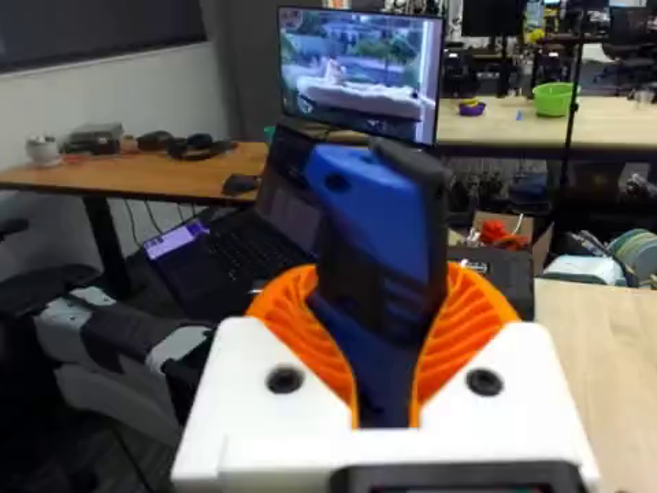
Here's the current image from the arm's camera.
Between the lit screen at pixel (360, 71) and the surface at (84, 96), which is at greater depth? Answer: surface at (84, 96)
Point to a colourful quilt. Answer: Colourful quilt not visible.
